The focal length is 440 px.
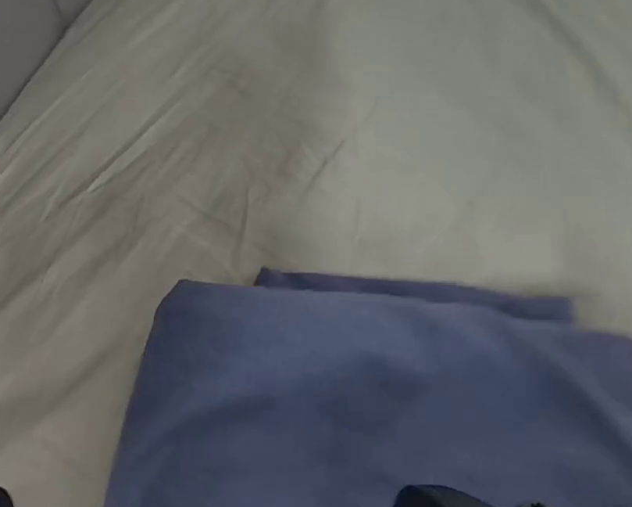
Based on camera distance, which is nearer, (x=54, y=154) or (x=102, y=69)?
(x=54, y=154)

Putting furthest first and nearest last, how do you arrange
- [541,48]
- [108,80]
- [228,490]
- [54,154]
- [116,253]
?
[541,48]
[108,80]
[54,154]
[116,253]
[228,490]

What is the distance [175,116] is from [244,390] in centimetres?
16.2

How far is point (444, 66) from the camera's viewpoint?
27.7cm

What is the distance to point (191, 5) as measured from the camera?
30.0 cm

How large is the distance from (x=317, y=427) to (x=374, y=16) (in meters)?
0.276

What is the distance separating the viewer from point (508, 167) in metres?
0.241

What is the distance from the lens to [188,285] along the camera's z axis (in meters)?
0.187

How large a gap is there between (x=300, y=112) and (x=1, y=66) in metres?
0.212

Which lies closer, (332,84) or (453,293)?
(453,293)

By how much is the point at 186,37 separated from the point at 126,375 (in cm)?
23.2

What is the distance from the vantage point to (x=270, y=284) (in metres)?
0.194

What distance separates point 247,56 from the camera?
0.882 ft

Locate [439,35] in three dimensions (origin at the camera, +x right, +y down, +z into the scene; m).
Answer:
(0.094, -0.154, 0.293)

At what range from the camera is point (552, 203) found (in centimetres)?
23.3

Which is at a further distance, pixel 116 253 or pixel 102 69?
pixel 102 69

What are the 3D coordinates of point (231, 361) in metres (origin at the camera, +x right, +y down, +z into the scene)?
(-0.032, 0.042, 0.168)

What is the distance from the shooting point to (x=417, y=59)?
27.7cm

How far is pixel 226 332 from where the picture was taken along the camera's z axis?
0.173 metres

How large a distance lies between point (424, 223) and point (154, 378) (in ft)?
0.473

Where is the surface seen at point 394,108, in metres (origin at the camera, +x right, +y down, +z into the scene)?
(0.048, -0.084, 0.253)

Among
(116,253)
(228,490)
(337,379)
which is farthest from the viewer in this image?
(116,253)

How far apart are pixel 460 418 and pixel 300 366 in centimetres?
7.3
